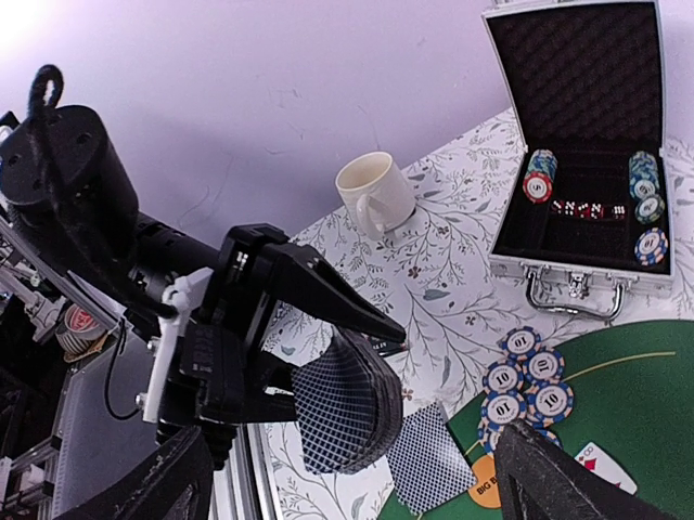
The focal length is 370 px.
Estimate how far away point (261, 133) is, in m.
0.601
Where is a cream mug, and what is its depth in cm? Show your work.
Location: (374, 190)
Endpoints: (348, 211), (403, 176)
Apparent size = √((403 − 348)² + (211 − 176)²) = 65 px
True size ≈ 9.3 cm
Distance from the camera = focal length × true size / apparent size = 370 × 9.3 / 65 = 52.9 cm
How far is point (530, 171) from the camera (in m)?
0.426
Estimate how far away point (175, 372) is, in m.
0.101
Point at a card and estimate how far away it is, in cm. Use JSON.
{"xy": [596, 460], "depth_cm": 21.5}
